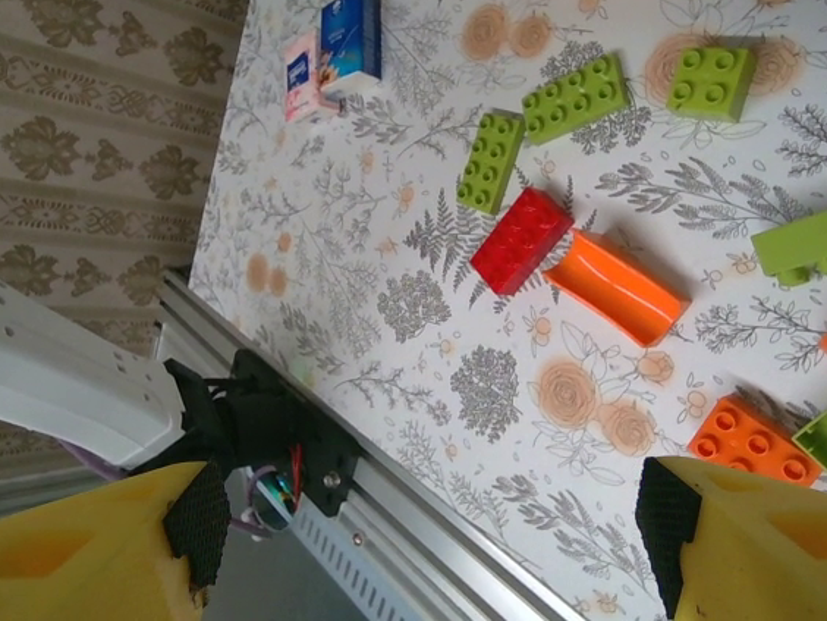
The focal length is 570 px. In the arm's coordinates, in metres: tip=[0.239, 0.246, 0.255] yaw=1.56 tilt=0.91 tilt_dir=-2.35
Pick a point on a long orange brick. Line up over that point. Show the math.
Long orange brick: at (613, 287)
Going straight down, the gripper lands at: (778, 390)
Offset right in the picture ≈ -0.069 m
Offset up in the picture ≈ 0.053 m
Picture right, in the arm's axes = (cos(yaw), sin(yaw)) = (cos(1.56), sin(1.56)) = (0.011, 1.000)
Picture up, in the arm's axes = (-sin(yaw), cos(yaw)) = (-1.000, 0.011)
Move = offset right · picture right + offset up · picture up = -0.069 · (0.011, 1.000) + 0.053 · (-1.000, 0.011) = (-0.054, -0.068) m
New position = tip + move = (0.239, 0.246) + (-0.054, -0.068) = (0.185, 0.178) m
Distance to move = √((-0.054)² + (-0.068)²) = 0.087 m
Lined up already (within 0.02 m)? 0.087 ≥ 0.02, so no
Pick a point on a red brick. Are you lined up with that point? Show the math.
Red brick: at (522, 240)
Going straight down, the gripper lands at: (778, 390)
Offset right in the picture ≈ -0.124 m
Offset up in the picture ≈ 0.088 m
Picture right, in the arm's axes = (cos(yaw), sin(yaw)) = (cos(1.56), sin(1.56)) = (0.011, 1.000)
Picture up, in the arm's axes = (-sin(yaw), cos(yaw)) = (-1.000, 0.011)
Move = offset right · picture right + offset up · picture up = -0.124 · (0.011, 1.000) + 0.088 · (-1.000, 0.011) = (-0.089, -0.123) m
New position = tip + move = (0.239, 0.246) + (-0.089, -0.123) = (0.150, 0.123) m
Distance to move = √((-0.089)² + (-0.123)²) = 0.152 m
Lined up (within 0.02 m)? 0.152 ≥ 0.02, so no
